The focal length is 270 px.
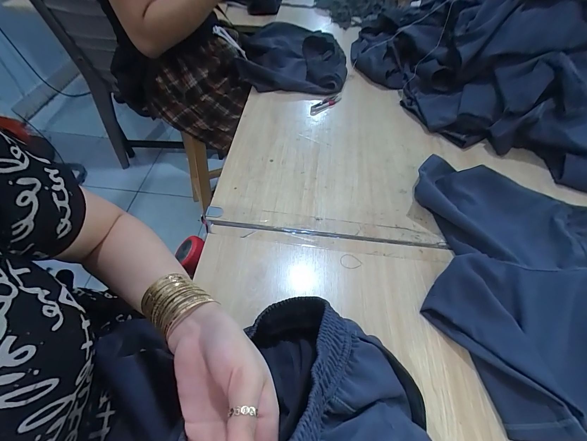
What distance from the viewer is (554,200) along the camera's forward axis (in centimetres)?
49.4

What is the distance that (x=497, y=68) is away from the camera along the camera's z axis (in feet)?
1.901

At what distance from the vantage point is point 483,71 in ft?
1.956

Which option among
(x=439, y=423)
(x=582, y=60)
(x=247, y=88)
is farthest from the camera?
(x=247, y=88)

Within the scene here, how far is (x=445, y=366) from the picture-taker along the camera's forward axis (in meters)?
0.352

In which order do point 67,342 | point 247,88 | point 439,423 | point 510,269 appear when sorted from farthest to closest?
point 247,88
point 510,269
point 439,423
point 67,342

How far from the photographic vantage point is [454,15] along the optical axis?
65.0 cm

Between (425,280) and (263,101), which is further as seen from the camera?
(263,101)

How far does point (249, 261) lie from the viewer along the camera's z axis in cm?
42.5

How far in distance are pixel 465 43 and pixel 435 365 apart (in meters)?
0.664

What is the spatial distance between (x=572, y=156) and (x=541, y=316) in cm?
37.5

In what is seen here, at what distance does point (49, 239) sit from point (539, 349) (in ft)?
1.799

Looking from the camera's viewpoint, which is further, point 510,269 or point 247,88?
point 247,88

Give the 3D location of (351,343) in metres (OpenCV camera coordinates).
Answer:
(0.058, 0.123, 0.273)

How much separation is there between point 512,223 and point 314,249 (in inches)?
14.01

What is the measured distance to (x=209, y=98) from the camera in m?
0.709

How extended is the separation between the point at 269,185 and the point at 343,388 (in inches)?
14.18

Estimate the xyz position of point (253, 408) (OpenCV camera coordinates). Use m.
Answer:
(-0.025, 0.117, 0.170)

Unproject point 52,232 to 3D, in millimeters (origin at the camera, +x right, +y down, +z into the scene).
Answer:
(-198, 10, 225)

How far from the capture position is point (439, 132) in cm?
62.2

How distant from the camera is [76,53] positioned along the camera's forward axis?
1161 millimetres

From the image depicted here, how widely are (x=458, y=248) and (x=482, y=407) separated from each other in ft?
0.728

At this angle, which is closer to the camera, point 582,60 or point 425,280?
point 425,280
